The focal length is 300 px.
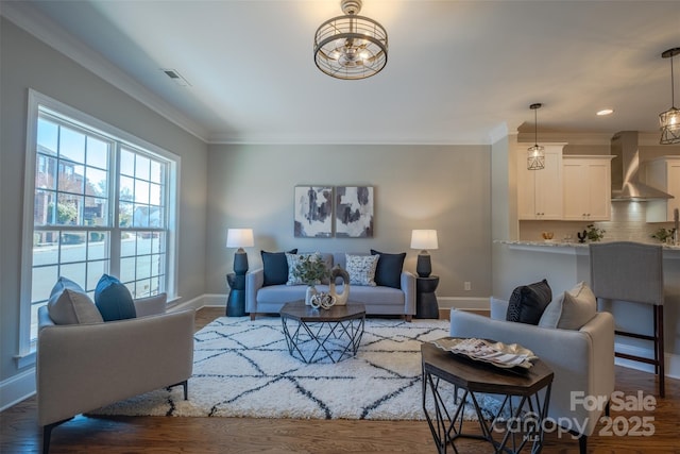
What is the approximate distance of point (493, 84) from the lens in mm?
3057

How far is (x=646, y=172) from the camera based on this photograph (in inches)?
186

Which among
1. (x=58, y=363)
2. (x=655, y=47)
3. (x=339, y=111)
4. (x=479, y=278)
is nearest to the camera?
(x=58, y=363)

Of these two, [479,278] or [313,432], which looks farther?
[479,278]

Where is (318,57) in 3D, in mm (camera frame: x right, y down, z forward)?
(-157, -1218, 2162)

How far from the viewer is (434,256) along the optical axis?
4.71m

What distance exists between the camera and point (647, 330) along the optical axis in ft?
8.52

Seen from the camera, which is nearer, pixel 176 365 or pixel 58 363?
pixel 58 363

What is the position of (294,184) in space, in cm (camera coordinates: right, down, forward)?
(-72, -68, 477)

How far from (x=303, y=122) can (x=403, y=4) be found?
2438 millimetres

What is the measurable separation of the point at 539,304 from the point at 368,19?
79.0 inches

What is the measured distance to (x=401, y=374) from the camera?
2428 mm

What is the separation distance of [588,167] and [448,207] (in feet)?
6.68

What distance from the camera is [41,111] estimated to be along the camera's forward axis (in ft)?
7.45

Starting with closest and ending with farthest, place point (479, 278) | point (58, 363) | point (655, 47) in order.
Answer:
point (58, 363) → point (655, 47) → point (479, 278)

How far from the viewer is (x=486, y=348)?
1.52 meters

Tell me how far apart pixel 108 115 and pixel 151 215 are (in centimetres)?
126

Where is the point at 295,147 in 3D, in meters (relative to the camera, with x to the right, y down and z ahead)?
(-0.70, -1.27, 4.79)

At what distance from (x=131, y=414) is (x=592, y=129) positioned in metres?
6.18

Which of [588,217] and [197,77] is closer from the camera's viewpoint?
[197,77]

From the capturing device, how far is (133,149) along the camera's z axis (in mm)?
3312

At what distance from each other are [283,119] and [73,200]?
2.49 meters

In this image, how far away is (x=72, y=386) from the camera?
1.63 m
